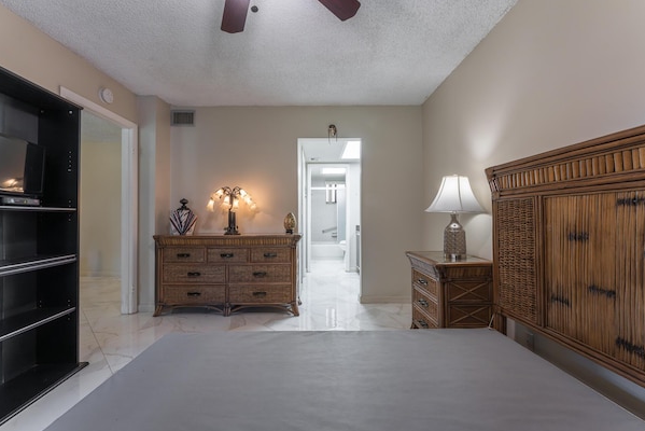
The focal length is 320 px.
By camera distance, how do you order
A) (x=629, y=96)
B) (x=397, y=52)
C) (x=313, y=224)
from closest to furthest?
(x=629, y=96), (x=397, y=52), (x=313, y=224)

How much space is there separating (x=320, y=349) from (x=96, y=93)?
10.5 ft

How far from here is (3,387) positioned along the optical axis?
1987mm

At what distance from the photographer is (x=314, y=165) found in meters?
6.36

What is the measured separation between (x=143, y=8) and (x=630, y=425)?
2.99 metres

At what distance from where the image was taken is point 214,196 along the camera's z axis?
3.86m

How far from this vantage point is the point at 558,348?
5.07 ft

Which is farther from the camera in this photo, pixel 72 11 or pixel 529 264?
pixel 72 11

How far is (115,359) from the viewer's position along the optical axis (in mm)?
2458

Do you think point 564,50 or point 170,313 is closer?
point 564,50

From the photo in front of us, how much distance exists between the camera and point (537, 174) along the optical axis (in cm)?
145

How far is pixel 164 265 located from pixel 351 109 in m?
2.83

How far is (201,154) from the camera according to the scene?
3934 mm

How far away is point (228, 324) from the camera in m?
3.23

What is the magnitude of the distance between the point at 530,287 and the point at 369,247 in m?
2.45

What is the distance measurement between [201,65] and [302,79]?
927mm

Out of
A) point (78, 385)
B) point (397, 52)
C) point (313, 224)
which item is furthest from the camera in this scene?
point (313, 224)

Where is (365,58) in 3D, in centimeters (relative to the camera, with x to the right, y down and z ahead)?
(37, -136, 272)

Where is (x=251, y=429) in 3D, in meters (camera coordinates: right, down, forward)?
(-0.18, 0.53, 0.80)

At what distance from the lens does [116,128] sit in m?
4.84

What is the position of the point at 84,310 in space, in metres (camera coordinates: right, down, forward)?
(-2.77, 1.11, 3.74)

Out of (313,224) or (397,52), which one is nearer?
(397,52)

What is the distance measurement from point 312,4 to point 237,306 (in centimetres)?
295
